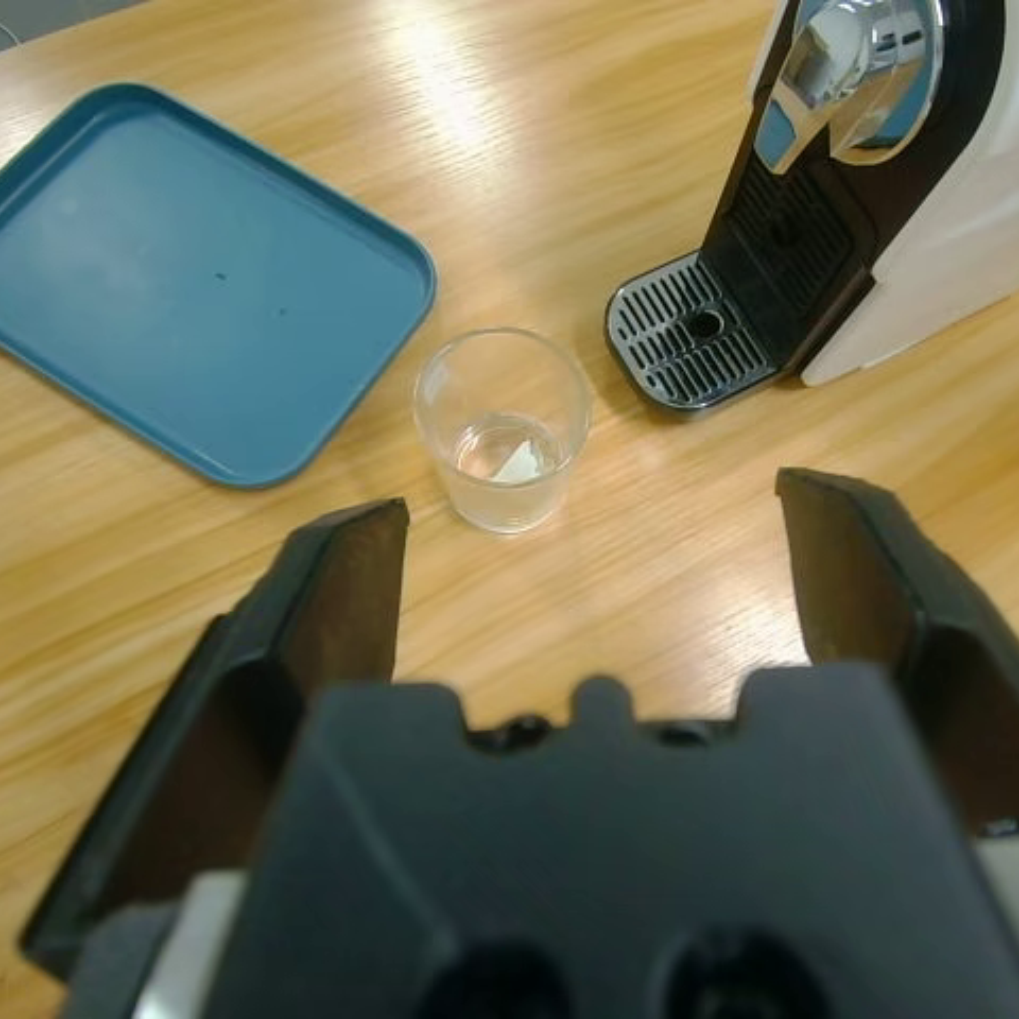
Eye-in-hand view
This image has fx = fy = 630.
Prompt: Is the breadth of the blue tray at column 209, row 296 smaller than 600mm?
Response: Yep

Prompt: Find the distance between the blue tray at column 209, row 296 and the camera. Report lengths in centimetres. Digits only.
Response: 34.0

